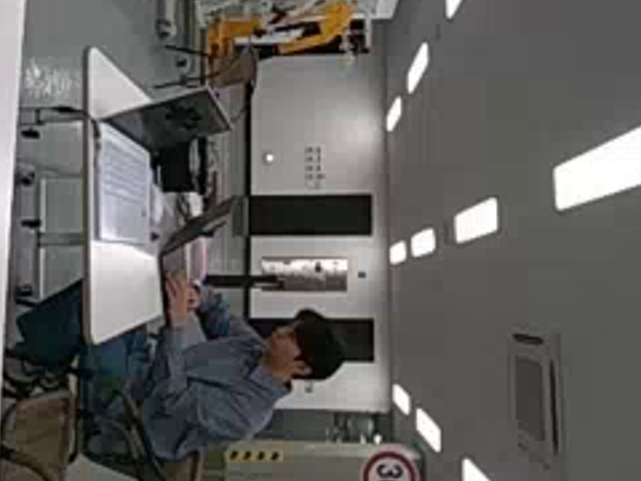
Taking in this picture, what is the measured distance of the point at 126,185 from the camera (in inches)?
50.30

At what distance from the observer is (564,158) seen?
3598mm

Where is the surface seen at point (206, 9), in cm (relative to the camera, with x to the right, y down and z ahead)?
(-107.2, -218.0, 530.7)

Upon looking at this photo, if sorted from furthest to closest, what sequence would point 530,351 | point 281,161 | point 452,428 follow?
point 281,161
point 452,428
point 530,351

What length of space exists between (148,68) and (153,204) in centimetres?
274.7

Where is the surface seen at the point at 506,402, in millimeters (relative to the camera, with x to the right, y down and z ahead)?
(1353, 1195, 4519)

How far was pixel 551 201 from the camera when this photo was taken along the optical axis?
377.9 cm

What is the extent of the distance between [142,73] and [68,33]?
1192 mm

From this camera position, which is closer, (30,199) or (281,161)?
(30,199)

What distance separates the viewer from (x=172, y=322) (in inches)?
66.18

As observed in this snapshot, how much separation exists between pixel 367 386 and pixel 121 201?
7.120 metres

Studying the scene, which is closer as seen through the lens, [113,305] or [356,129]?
[113,305]

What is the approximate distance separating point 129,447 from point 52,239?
2.467 ft

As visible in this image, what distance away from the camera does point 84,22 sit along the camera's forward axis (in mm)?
2750

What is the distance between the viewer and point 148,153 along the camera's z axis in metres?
1.450

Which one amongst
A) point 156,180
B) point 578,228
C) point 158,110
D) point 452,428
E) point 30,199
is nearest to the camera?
point 158,110

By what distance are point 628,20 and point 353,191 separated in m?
5.025

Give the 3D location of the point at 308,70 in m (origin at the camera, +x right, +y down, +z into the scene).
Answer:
(-0.178, -2.264, 7.704)

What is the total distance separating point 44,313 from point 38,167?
2.134 ft

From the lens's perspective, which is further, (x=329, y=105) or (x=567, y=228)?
(x=329, y=105)

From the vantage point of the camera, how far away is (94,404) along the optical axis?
1.732 meters

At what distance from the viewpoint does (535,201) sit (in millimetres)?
3985

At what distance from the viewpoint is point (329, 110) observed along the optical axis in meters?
7.773
